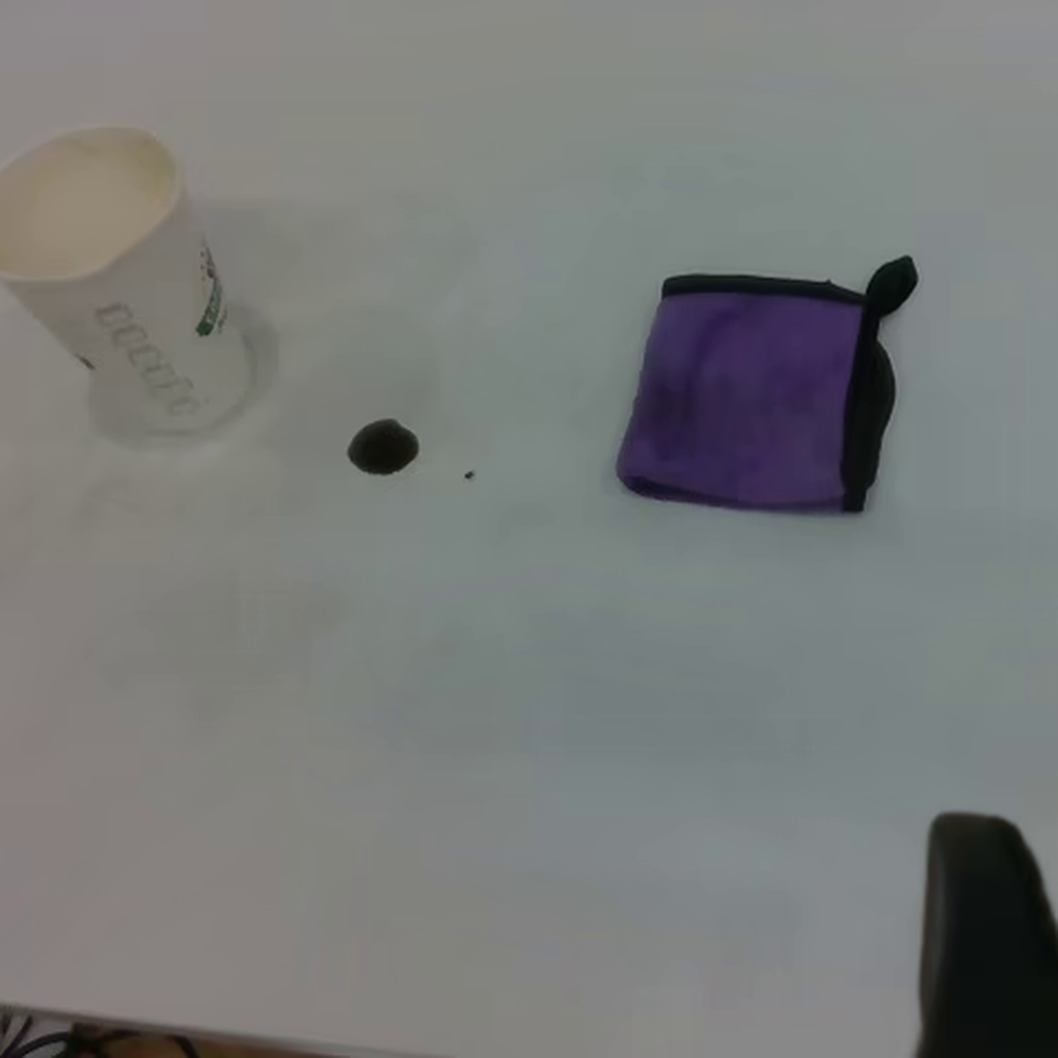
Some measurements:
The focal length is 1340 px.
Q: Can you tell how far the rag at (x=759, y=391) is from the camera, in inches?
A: That's 23.4 inches.
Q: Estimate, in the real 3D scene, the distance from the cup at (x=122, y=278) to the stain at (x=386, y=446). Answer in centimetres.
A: approx 13.0 centimetres
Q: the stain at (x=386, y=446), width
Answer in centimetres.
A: Just about 2.8 centimetres.
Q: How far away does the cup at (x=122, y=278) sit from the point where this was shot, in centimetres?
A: Close to 52.4 centimetres.
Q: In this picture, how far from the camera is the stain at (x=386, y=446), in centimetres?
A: It's 60.6 centimetres away.
